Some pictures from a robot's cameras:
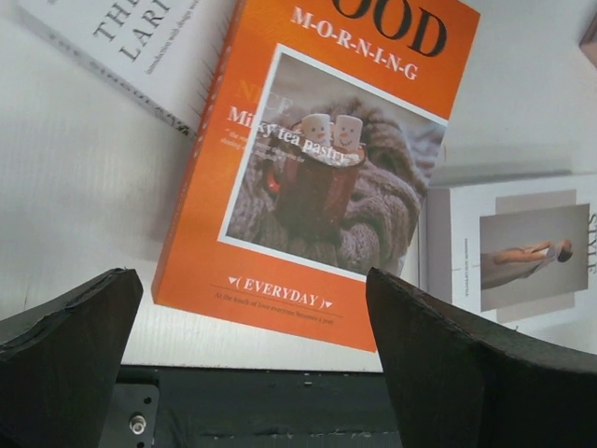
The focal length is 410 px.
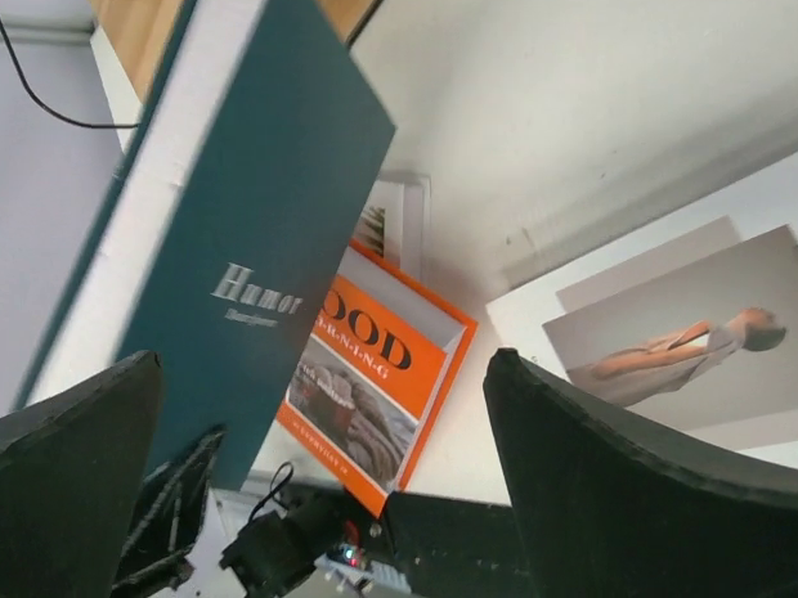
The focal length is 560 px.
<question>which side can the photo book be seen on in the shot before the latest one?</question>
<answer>right</answer>
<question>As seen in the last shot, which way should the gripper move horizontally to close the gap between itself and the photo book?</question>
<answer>right</answer>
